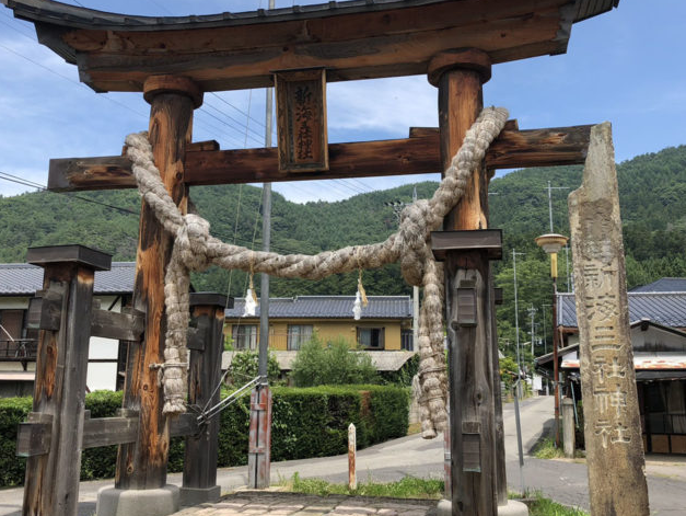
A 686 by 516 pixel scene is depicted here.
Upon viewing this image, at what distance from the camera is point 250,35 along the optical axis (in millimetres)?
6868

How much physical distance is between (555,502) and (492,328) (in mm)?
4240

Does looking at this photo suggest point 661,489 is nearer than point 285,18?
No

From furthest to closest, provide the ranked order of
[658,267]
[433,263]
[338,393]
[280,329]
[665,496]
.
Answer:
1. [658,267]
2. [280,329]
3. [338,393]
4. [665,496]
5. [433,263]

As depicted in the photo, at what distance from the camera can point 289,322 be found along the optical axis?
35418 mm

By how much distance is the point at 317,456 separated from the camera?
17.4 meters

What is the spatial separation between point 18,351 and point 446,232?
68.3ft

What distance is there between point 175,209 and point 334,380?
18.3 m

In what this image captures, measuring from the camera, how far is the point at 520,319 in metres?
66.6

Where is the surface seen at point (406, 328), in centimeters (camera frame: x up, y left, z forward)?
(-416, -377, 3672)

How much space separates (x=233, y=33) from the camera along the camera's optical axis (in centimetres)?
686

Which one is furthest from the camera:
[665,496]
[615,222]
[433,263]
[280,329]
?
[280,329]

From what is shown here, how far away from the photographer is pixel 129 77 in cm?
736

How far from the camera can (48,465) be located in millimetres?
5545

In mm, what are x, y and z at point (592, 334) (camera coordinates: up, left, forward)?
(-609, -1985, 4928)

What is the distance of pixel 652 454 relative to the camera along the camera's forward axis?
17.3 m

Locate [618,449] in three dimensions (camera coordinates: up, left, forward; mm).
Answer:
(-1435, -2066, 4650)

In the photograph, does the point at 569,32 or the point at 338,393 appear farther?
the point at 338,393

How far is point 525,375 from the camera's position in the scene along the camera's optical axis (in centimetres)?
5967

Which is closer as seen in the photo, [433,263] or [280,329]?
[433,263]

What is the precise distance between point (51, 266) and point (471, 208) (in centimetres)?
413

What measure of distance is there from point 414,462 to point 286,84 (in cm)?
1126

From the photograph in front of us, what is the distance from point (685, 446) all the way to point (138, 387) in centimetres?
1610
